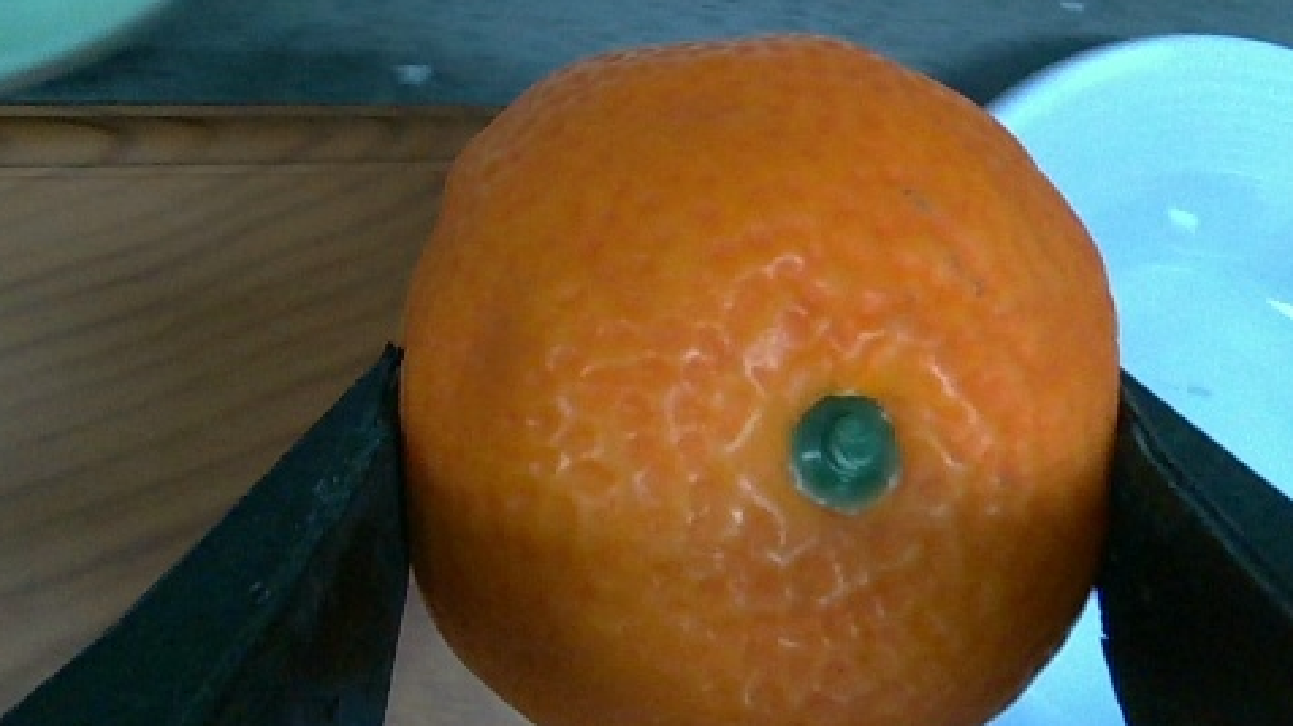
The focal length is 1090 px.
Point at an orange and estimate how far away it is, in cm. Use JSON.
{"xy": [760, 410], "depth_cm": 7.9}
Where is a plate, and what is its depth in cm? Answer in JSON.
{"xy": [1275, 358], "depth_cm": 25.3}
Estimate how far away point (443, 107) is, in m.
0.207
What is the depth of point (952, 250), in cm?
8.3
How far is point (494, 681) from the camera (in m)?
0.092
